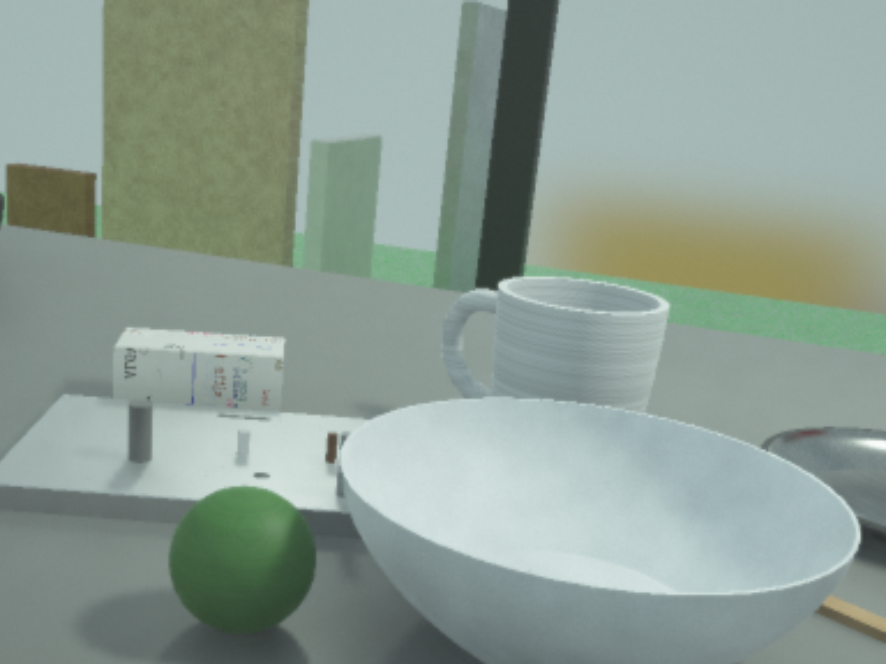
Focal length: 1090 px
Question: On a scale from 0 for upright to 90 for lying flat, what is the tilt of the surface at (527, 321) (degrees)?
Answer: 1°

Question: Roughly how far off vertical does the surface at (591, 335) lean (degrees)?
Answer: 2°

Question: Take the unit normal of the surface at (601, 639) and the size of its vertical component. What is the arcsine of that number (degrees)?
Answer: 28°

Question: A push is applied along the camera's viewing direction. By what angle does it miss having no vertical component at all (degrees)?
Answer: 13°

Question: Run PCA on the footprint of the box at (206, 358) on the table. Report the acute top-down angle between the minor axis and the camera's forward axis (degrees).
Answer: 7°

